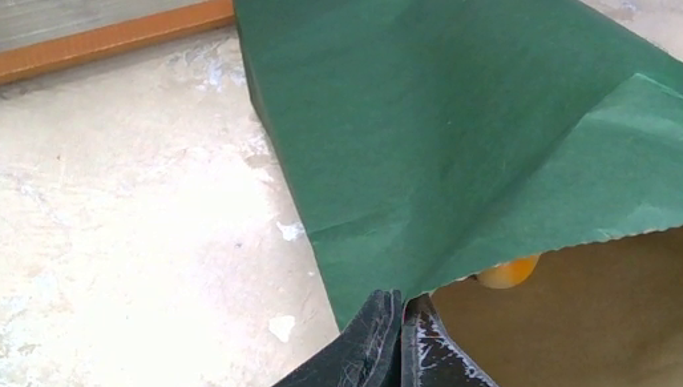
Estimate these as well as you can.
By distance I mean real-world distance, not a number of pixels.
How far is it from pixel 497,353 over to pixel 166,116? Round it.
The segment joining pixel 497,353 and pixel 166,116 has a length of 12 inches.
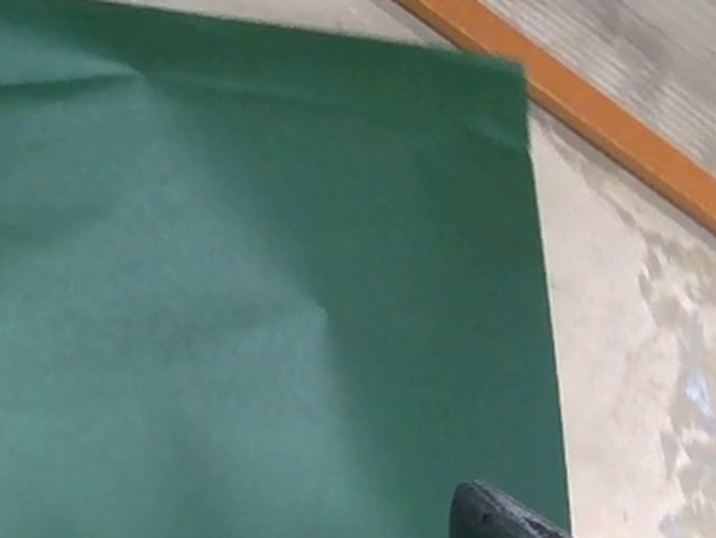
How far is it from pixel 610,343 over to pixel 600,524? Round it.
The segment joining pixel 610,343 and pixel 600,524 has a length of 3 inches.
